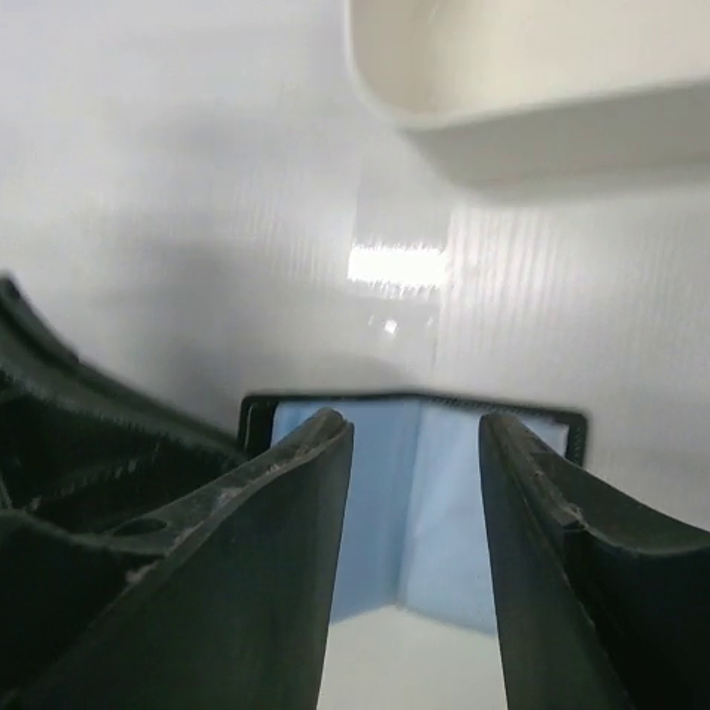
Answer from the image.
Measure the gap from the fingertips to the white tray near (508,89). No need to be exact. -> The gap from the gripper tips to the white tray near (508,89) is around 19 centimetres.
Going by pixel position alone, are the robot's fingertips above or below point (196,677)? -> The robot's fingertips appear above point (196,677) in the camera image.
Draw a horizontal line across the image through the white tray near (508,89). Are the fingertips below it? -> Yes.
